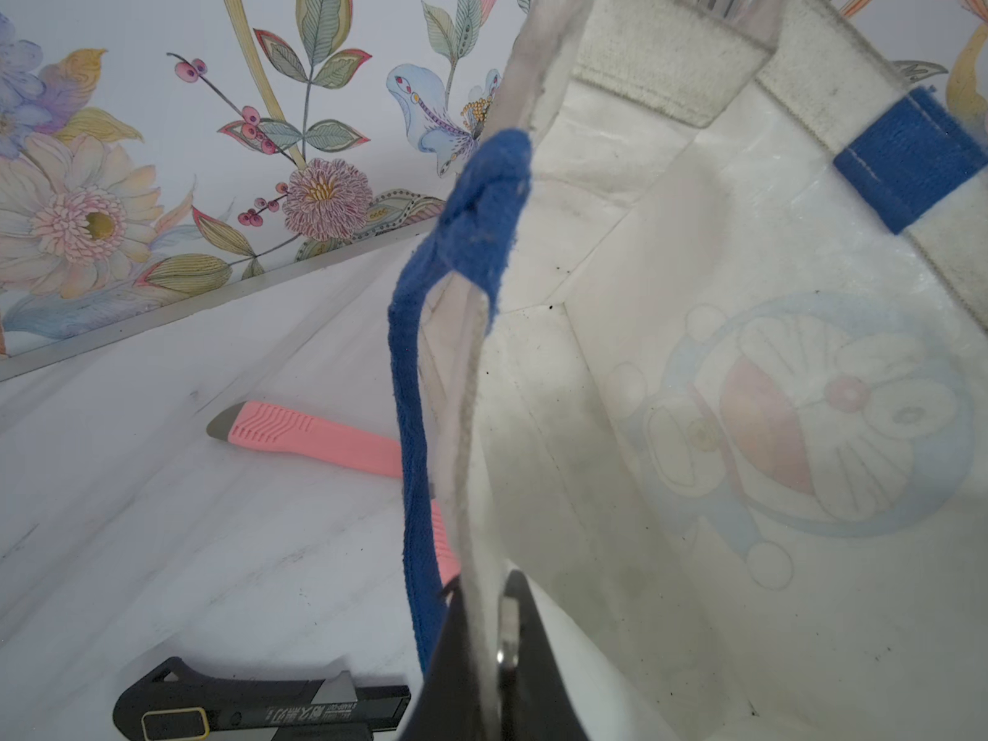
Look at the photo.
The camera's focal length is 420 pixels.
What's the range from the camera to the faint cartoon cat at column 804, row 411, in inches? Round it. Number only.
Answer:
9
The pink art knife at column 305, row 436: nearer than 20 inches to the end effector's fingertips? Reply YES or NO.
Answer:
YES
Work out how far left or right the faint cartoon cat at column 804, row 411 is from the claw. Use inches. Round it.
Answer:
right: 6
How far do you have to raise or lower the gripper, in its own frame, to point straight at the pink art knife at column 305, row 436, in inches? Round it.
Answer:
down: 4
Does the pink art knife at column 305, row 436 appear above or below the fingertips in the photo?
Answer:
above
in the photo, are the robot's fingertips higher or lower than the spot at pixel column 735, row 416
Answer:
lower
